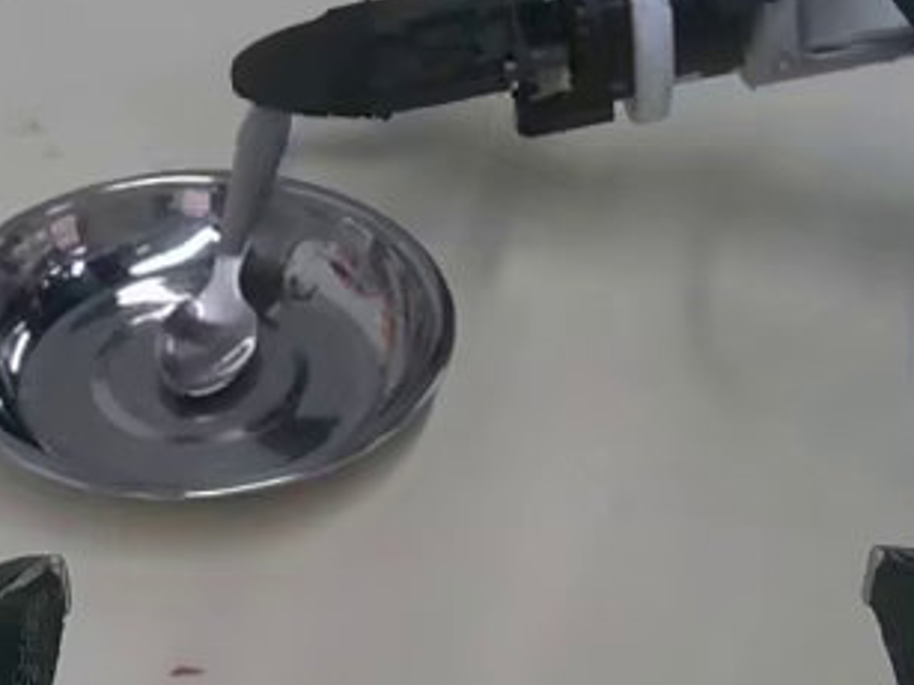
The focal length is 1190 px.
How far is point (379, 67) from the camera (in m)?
0.32
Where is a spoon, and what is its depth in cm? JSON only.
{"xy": [206, 346], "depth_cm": 33.2}
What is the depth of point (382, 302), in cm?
33.2
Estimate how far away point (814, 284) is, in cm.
37.1
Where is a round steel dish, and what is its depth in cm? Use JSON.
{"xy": [49, 317], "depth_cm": 33.7}
